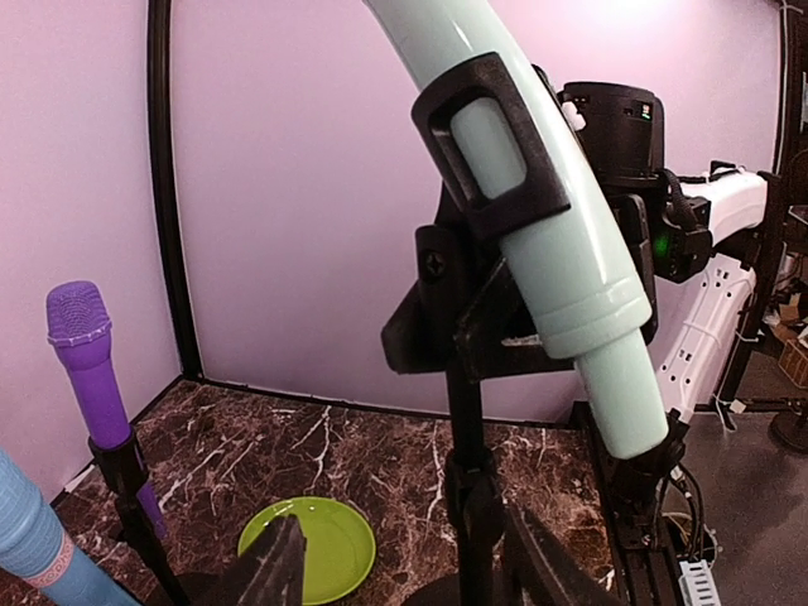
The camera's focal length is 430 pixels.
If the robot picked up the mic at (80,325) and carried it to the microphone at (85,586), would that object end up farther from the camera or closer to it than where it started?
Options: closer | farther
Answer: closer
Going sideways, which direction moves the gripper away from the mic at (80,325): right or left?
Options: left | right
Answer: right
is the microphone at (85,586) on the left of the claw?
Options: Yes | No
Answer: Yes
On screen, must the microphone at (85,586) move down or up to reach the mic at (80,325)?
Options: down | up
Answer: up
